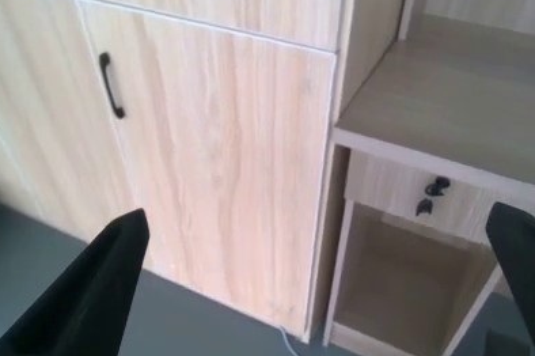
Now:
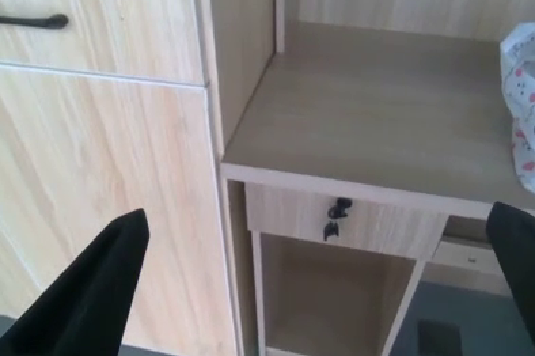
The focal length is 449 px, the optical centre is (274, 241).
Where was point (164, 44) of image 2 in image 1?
[309, 9]
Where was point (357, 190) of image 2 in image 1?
[458, 171]
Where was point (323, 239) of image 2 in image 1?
[415, 216]
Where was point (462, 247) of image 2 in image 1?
out of view
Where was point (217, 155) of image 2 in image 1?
[332, 120]
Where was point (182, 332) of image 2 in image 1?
[259, 290]
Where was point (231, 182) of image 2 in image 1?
[338, 148]
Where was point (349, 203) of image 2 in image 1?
[447, 183]
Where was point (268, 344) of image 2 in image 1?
[335, 319]
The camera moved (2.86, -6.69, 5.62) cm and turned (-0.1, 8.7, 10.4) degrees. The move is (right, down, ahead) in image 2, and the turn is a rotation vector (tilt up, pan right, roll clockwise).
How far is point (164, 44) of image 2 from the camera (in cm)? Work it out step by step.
In image 1: (309, 9)
Lens distortion: small
With the camera's turn undone = (309, 9) rotated by (0.1, -8.7, -10.4) degrees = (198, 10)
Parallax in x = 198 - 164 = 34 px
Pixels from centre = 198 - 274 = -76 px
Depth = (focal length * move right - pixels from centre * move ahead) / parallax = (449 * 2.86 - (-76) * 5.62) / 34 = (1284.14 - (-427.12)) / 34 = 1711.26 / 34 = 50.3 cm
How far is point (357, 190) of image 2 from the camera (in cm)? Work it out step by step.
In image 1: (458, 171)
Lens distortion: small
With the camera's turn undone = (458, 171) rotated by (0.1, -8.7, -10.4) degrees = (368, 149)
Parallax in y = 149 - 190 = -41 px
Pixels from centre = 149 - 241 = -92 px
Depth = (focal length * move down - pixels from centre * move ahead) / parallax = (449 * (-6.69) - (-92) * 5.62) / (-41) = (-3003.81 - (-517.04)) / (-41) = -2486.77 / (-41) = 60.7 cm
